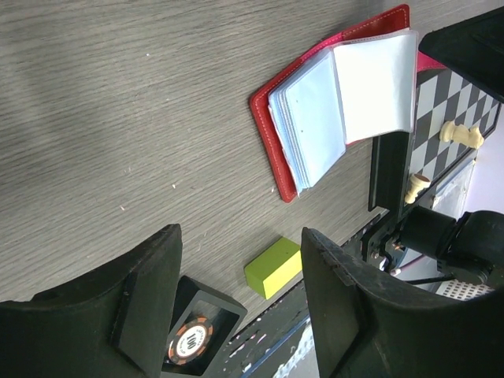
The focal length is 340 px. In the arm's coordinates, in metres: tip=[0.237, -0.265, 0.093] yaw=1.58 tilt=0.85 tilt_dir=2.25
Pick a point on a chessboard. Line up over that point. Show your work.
Chessboard: pixel (409, 153)
Spot straight below the gripper: (151, 183)
Gap right in the image ≈ 0.271 m
Gap up in the image ≈ -0.023 m (as if seen from straight overhead; perspective puts the point's pixel above the landing spot)
Image right, in the arm's axes = (cos(yaw), sin(yaw)) = (cos(1.58), sin(1.58)) = (-0.009, 1.000)
Image up, in the arm's axes = (-sin(yaw), cos(yaw)) = (-1.000, -0.009)
Move = gap right × image right + gap up × image up = 0.271 × (-0.009, 1.000) + (-0.023) × (-1.000, -0.009) = (0.021, 0.271) m
Goal = tip + move = (0.237, -0.265) + (0.021, 0.271) = (0.258, 0.006) m
Length of the move = √(0.021² + 0.271²) = 0.272 m
Lined up already (within 0.02 m)? 0.272 ≥ 0.02, so no
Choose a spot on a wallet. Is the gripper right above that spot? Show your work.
Wallet: pixel (390, 21)
Spot straight below the gripper: (151, 183)
Gap right in the image ≈ 0.232 m
Gap up in the image ≈ 0.100 m
Image right, in the arm's axes = (cos(yaw), sin(yaw)) = (cos(1.58), sin(1.58)) = (-0.009, 1.000)
Image up, in the arm's axes = (-sin(yaw), cos(yaw)) = (-1.000, -0.009)
Move = gap right × image right + gap up × image up = 0.232 × (-0.009, 1.000) + 0.100 × (-1.000, -0.009) = (-0.102, 0.231) m
Goal = tip + move = (0.237, -0.265) + (-0.102, 0.231) = (0.135, -0.034) m
Length of the move = √((-0.102)² + 0.231²) = 0.253 m
Lined up (within 0.02 m)? 0.253 ≥ 0.02, so no
